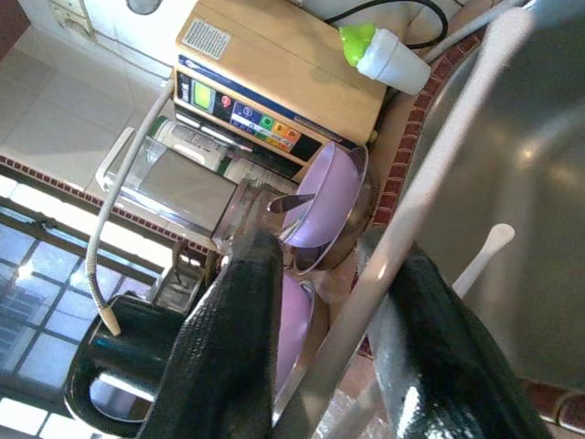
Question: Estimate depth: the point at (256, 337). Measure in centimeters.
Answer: 6.1 centimeters, roughly.

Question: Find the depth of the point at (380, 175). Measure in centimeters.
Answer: 43.4 centimeters, roughly.

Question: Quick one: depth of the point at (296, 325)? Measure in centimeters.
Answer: I'd say 36.6 centimeters.

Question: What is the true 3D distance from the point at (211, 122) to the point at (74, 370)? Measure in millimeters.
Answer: 428 millimeters or so.

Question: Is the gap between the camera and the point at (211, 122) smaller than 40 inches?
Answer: yep

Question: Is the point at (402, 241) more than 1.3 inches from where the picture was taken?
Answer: yep

